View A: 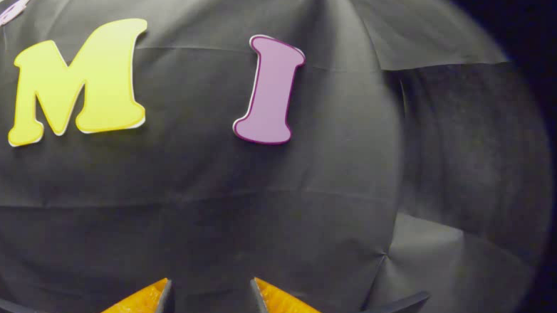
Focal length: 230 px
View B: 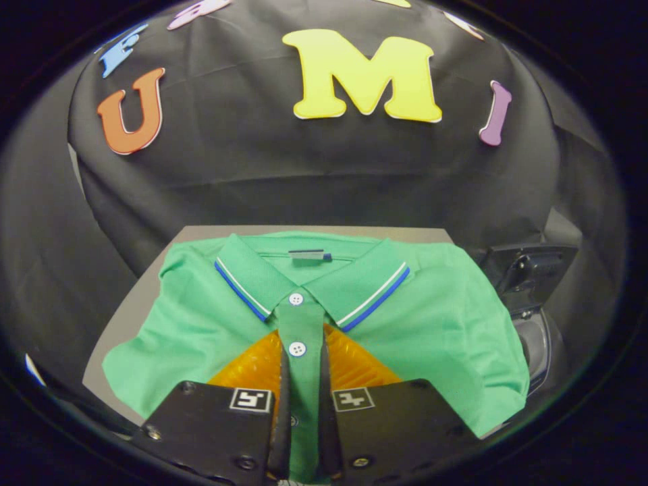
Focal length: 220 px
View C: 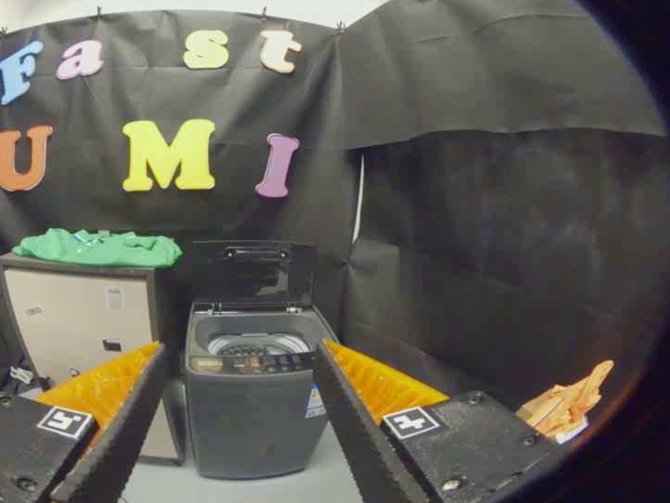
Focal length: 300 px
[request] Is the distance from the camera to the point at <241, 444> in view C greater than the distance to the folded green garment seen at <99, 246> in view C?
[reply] yes
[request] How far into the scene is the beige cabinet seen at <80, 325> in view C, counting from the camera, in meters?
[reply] 0.434m
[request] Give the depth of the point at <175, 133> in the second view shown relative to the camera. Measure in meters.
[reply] 0.396m
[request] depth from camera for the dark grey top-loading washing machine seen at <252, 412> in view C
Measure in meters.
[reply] 0.610m
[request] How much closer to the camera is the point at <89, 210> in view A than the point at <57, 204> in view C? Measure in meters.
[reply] 0.391m
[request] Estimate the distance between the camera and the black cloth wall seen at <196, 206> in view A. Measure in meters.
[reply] 0.477m
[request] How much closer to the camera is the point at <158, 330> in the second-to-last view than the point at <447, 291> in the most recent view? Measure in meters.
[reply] 0.778m
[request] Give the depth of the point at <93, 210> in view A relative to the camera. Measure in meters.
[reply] 0.367m
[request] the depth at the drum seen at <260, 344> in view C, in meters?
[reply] 0.793m
